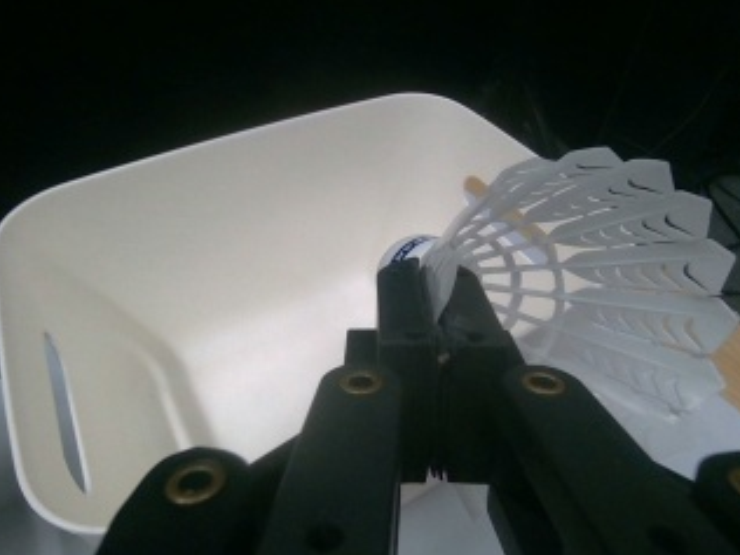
What's nearer the camera in this picture, the white bin at (x=228, y=230) or pixel (x=535, y=132)?
A) pixel (x=535, y=132)
B) the white bin at (x=228, y=230)
B
Please compute the straight-line distance between the white plastic shuttlecock at (x=600, y=265) and the white bin at (x=228, y=230).
A) 0.23 m
B) 0.14 m
A
Could you figure out which of the white plastic shuttlecock at (x=600, y=265) and pixel (x=249, y=324) is farther away?
A) pixel (x=249, y=324)
B) the white plastic shuttlecock at (x=600, y=265)
A
Given pixel (x=432, y=165) and pixel (x=563, y=139), return the one closer to the camera.
A) pixel (x=432, y=165)
B) pixel (x=563, y=139)
A
